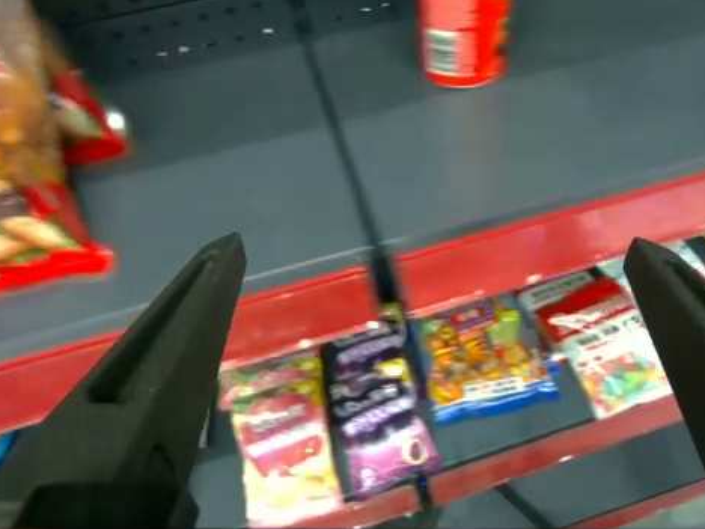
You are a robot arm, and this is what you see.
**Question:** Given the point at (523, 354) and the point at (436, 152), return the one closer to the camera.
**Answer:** When the point at (523, 354) and the point at (436, 152) are compared by distance to the camera, the closer is the point at (436, 152).

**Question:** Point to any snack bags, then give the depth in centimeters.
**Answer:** (478, 357), 64.0 cm

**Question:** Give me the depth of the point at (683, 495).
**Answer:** The point at (683, 495) sits 87.6 cm from the camera.

